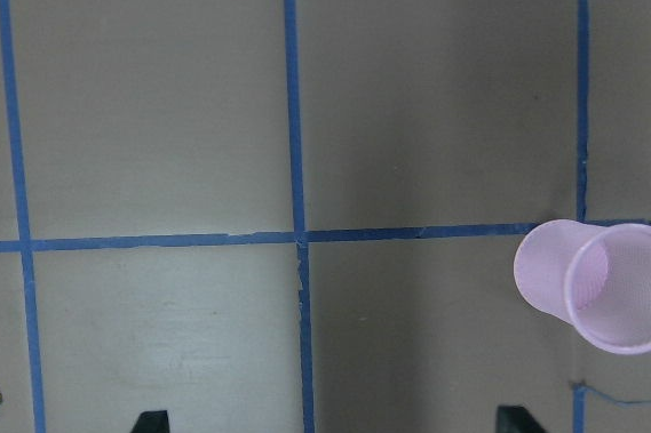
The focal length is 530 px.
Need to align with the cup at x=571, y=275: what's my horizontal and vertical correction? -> Right 18.3 cm and up 0.1 cm
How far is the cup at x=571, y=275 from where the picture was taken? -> Around 36.9 cm
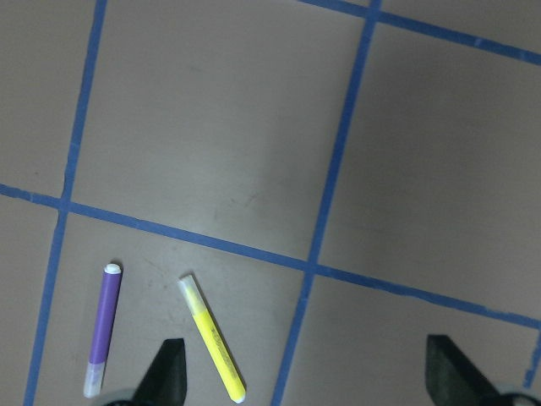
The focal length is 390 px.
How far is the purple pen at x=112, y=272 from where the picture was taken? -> Around 37.4 cm
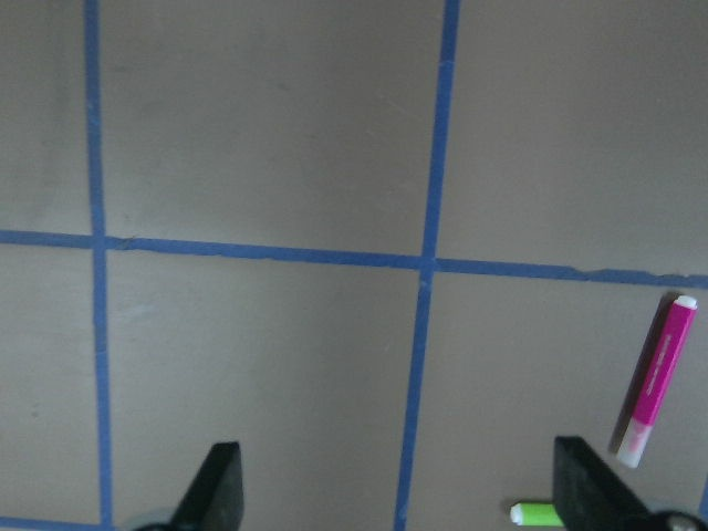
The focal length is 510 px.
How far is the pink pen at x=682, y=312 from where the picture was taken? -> Around 36.2 cm
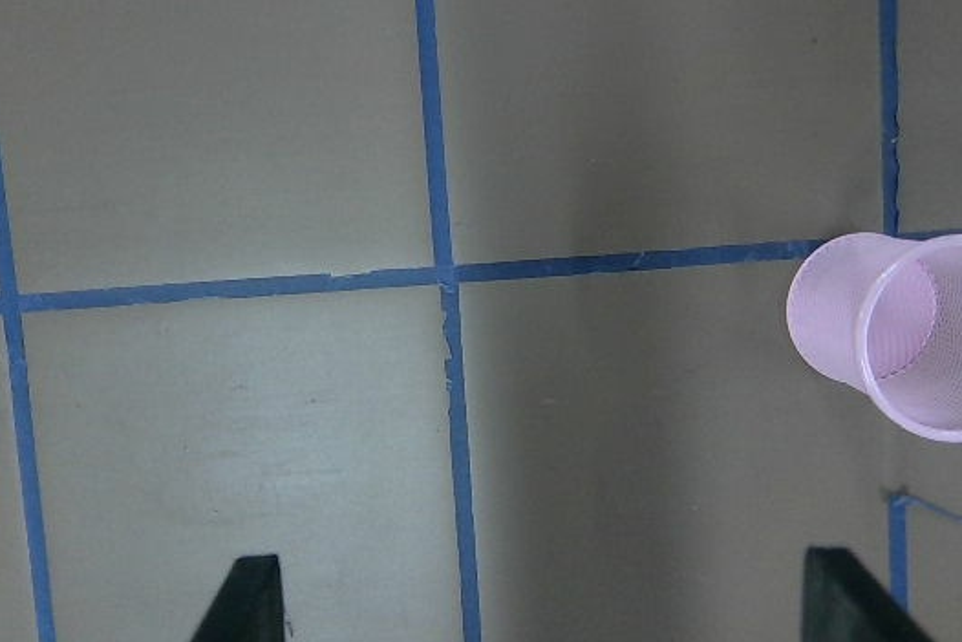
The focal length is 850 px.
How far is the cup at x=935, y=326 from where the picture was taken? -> Around 45.9 cm
